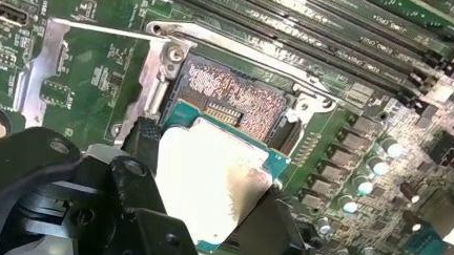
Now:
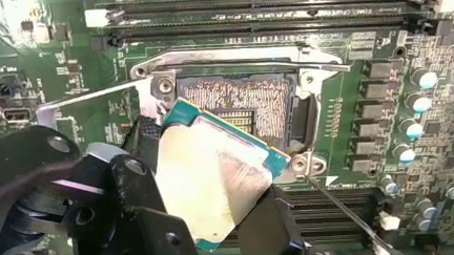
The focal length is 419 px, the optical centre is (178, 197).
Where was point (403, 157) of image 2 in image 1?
[346, 207]
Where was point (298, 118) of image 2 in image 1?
[279, 137]
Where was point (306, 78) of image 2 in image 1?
[302, 104]
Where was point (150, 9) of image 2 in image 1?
out of view
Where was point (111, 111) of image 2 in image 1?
[109, 55]
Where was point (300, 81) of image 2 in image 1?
[295, 105]
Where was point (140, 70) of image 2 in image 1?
[156, 28]
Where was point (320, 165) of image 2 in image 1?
hidden
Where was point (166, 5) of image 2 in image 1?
out of view
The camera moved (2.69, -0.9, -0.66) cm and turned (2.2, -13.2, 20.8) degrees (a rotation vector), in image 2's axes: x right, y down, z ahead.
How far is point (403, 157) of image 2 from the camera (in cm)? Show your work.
In image 1: (346, 207)
Lens distortion: small
With the camera's turn undone = (346, 207) rotated by (-2.2, 13.2, -20.8) degrees = (464, 138)
Shift in x = 464 − 403 = 61 px
Pixels from centre = 464 − 178 = 286 px
Depth = (focal length × move right − pixels from centre × move ahead) ÷ shift = (419 × 2.69 − 286 × (-0.66)) ÷ 61 = (1127.11 − (-188.76)) ÷ 61 = 1315.87 ÷ 61 = 21.6 cm
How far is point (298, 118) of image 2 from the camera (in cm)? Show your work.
In image 1: (279, 137)
Lens distortion: small
With the camera's turn undone = (279, 137) rotated by (-2.2, 13.2, -20.8) degrees = (358, 96)
Shift in x = 358 − 298 = 60 px
Pixels from centre = 358 − 178 = 180 px
Depth = (focal length × move right − pixels from centre × move ahead) ÷ shift = (419 × 2.69 − 180 × (-0.66)) ÷ 60 = (1127.11 − (-118.8)) ÷ 60 = 1245.91 ÷ 60 = 20.8 cm
